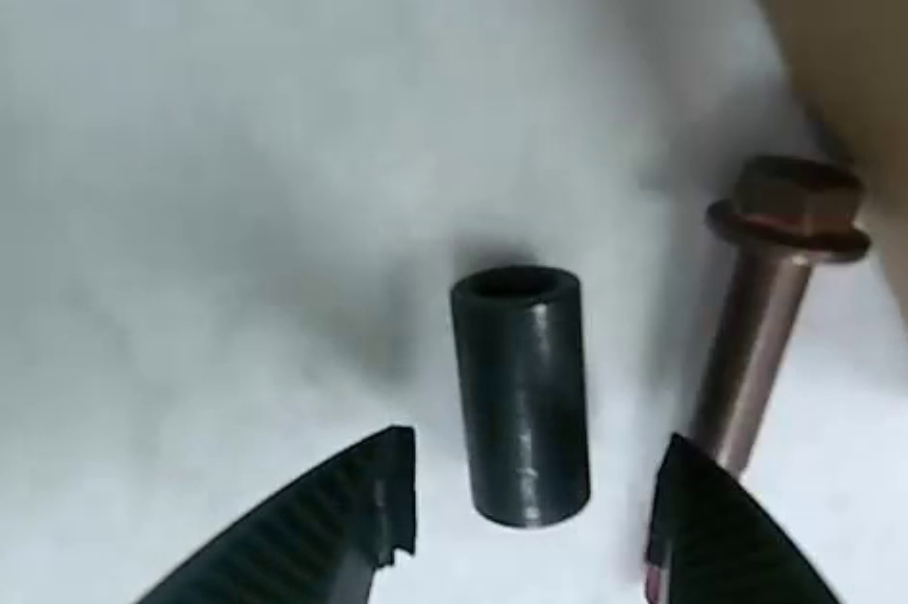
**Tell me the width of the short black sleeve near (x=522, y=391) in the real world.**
Approximately 17 millimeters.

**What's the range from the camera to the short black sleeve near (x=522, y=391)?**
116 millimeters.

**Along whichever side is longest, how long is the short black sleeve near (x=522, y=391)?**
38 millimeters or so.

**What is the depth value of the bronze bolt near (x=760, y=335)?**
It's roughly 123 millimeters from the lens.

